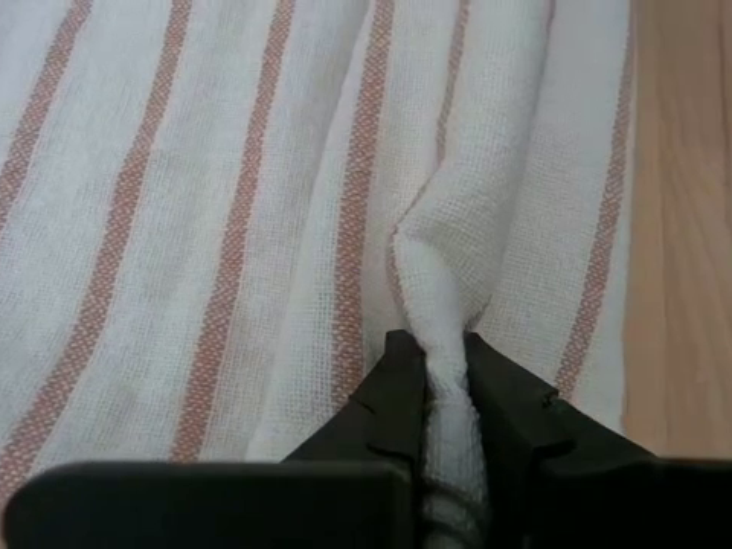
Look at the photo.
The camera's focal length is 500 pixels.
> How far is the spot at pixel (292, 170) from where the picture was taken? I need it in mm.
Roughly 157 millimetres.
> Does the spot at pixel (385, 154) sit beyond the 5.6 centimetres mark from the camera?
Yes.
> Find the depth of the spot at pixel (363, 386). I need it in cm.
Roughly 8.0 centimetres.
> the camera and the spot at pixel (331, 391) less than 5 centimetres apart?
No.
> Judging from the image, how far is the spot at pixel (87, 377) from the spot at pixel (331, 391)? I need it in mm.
Roughly 74 millimetres.
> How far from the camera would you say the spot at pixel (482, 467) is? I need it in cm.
Roughly 8.0 centimetres.
